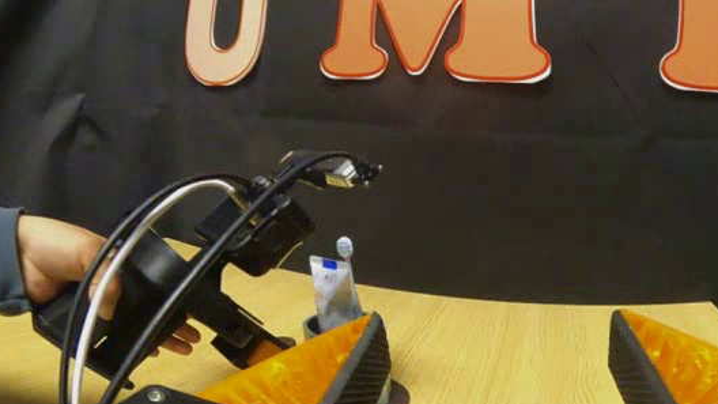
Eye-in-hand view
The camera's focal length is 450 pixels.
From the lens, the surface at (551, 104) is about 50.5 centimetres away.
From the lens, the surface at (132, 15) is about 91.1 centimetres away.
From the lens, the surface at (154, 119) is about 95.0 centimetres away.
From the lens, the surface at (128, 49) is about 93.9 centimetres away.
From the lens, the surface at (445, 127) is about 59.2 centimetres away.
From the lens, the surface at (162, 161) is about 96.4 centimetres away.
